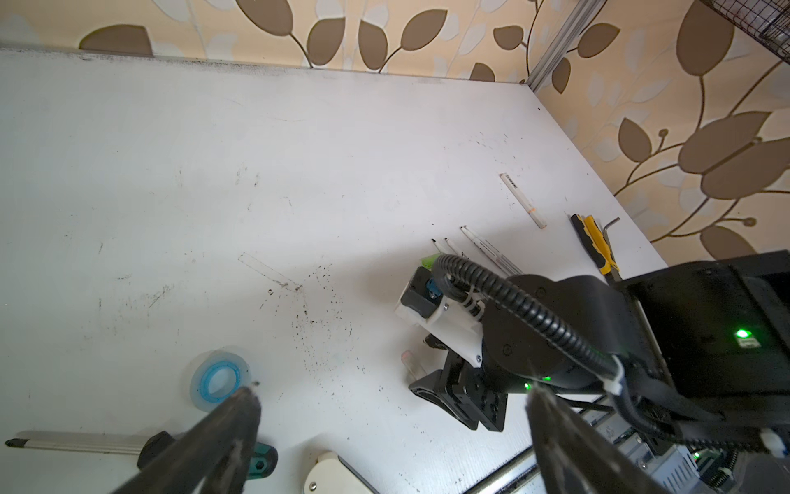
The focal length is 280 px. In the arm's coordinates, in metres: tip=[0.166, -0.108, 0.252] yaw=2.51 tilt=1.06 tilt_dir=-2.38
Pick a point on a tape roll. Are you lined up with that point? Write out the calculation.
Tape roll: at (218, 379)
Spot straight below the gripper: (324, 426)
Gap right in the image: about -0.112 m
Gap up in the image: about 0.040 m
Image right, in the arm's axes = (cos(yaw), sin(yaw)) = (cos(2.51), sin(2.51)) = (-0.807, 0.590)
Image up, in the arm's axes = (-sin(yaw), cos(yaw)) = (-0.590, -0.807)
Move = gap right * image right + gap up * image up = -0.112 * (-0.807, 0.590) + 0.040 * (-0.590, -0.807) = (0.067, -0.098) m
Target = tip + move = (0.166, -0.108) + (0.067, -0.098) = (0.233, -0.206) m
Length of the move = sqrt(0.067^2 + (-0.098)^2) = 0.119 m
Lined up (within 0.02 m)? 0.119 >= 0.02, so no
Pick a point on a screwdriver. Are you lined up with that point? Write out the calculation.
Screwdriver: at (85, 445)
Spot straight below the gripper: (324, 426)
Gap right in the image: about -0.201 m
Gap up in the image: about -0.012 m
Image right, in the arm's axes = (cos(yaw), sin(yaw)) = (cos(2.51), sin(2.51)) = (-0.807, 0.590)
Image up, in the arm's axes = (-sin(yaw), cos(yaw)) = (-0.590, -0.807)
Move = gap right * image right + gap up * image up = -0.201 * (-0.807, 0.590) + (-0.012) * (-0.590, -0.807) = (0.169, -0.109) m
Target = tip + move = (0.166, -0.108) + (0.169, -0.109) = (0.335, -0.217) m
Length of the move = sqrt(0.169^2 + (-0.109)^2) = 0.201 m
Lined up (within 0.02 m)? 0.201 >= 0.02, so no
